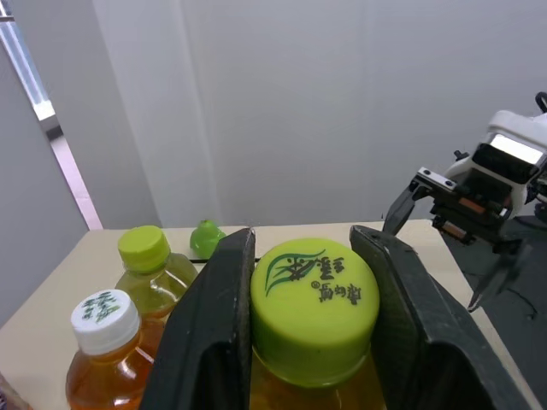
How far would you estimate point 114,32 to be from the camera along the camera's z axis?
721 mm

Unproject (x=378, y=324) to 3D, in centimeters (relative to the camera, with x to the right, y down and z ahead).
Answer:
(2.3, 2.6, 7.6)

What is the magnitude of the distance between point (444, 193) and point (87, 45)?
2.516 feet

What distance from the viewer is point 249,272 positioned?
81 mm

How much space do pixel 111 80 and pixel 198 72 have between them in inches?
14.86

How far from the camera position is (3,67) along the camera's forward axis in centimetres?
66.1

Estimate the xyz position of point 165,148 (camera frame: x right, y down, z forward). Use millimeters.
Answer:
(-300, -162, 922)

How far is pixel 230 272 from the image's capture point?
72 mm

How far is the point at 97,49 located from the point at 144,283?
26.81 inches

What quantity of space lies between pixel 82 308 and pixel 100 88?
0.71m

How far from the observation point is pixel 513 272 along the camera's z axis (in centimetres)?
23.3

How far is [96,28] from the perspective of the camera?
0.68 metres

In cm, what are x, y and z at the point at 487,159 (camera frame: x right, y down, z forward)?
(14.6, -3.3, 22.8)

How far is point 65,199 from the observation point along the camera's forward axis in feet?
2.59

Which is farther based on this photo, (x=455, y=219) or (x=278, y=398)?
(x=455, y=219)

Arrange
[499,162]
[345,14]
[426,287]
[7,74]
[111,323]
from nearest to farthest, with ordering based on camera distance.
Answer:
[426,287] → [111,323] → [499,162] → [7,74] → [345,14]

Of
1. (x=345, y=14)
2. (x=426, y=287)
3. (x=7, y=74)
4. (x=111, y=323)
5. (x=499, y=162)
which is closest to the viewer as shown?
(x=426, y=287)

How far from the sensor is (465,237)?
26.6 cm

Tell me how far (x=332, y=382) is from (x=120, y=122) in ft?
2.74

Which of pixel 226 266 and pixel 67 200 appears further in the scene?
pixel 67 200

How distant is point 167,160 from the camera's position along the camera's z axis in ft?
3.08

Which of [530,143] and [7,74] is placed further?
[7,74]
